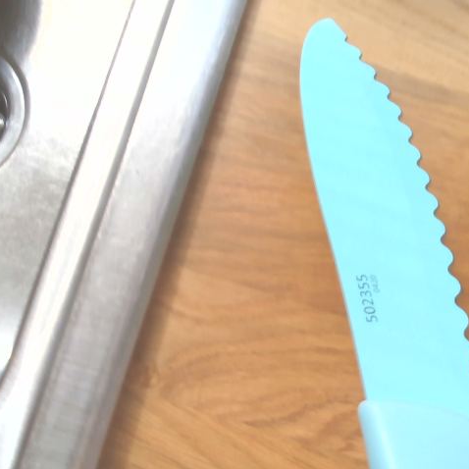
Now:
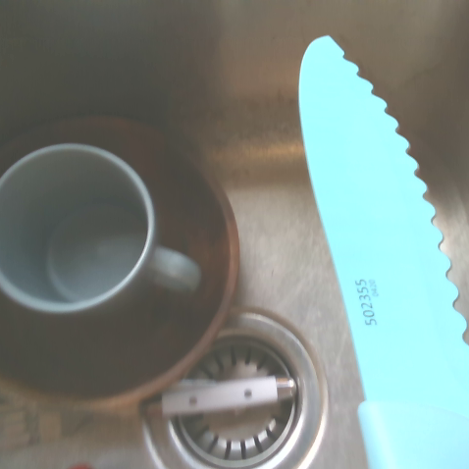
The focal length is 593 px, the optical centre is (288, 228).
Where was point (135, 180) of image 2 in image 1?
out of view
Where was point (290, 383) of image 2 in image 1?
[0, 120]
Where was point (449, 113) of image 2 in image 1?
out of view
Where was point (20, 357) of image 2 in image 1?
out of view
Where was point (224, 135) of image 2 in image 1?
out of view
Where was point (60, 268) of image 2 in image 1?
out of view
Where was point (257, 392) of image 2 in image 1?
out of view
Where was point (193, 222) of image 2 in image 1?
out of view
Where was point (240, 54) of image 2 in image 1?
out of view
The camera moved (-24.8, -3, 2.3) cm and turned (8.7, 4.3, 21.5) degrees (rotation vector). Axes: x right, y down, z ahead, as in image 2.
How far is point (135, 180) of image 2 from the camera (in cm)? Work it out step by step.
Same point in image 1: out of view, so can't triangulate
Depth by eye ~ 32.6 cm
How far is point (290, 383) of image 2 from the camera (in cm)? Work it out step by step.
Same point in image 1: (0, 120)
Lens distortion: small
Without the rotation = (0, 120) rotated by (-8.7, -4.3, -21.5) degrees = (-59, 332)
Disparity in x = -59 - 290 = -349 px
Pixels from centre = -59 - 288 = -347 px
Depth = (focal length * move right - pixels from centre * move ahead) / disparity = (593 * (-24.8) - (-347) * 2.3) / (-349) = (-14706.4 - (-798.1)) / (-349) = -13908.3 / (-349) = 39.9 cm
